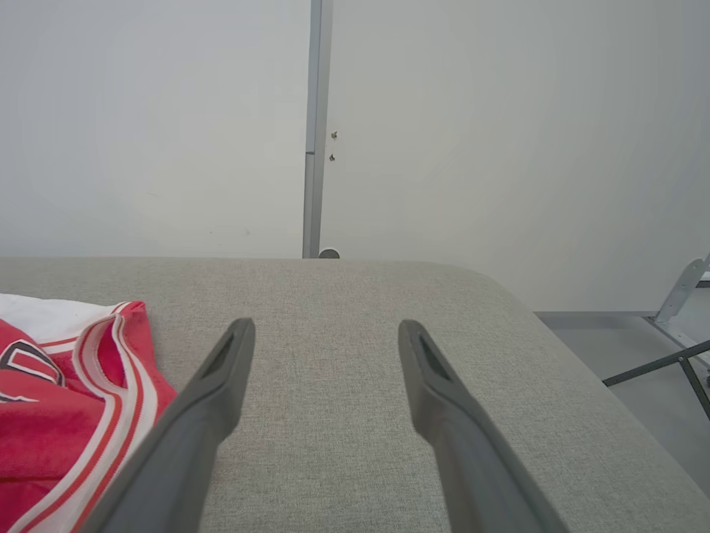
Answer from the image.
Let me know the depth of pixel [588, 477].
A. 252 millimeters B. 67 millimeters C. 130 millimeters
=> A. 252 millimeters
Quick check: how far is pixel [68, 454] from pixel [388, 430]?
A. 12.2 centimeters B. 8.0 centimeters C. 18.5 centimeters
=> C. 18.5 centimeters
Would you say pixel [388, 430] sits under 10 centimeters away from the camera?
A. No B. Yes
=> A. No
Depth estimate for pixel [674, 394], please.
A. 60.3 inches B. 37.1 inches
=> B. 37.1 inches
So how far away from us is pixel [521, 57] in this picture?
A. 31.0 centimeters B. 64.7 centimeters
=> B. 64.7 centimeters
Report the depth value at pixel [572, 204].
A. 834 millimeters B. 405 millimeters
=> A. 834 millimeters
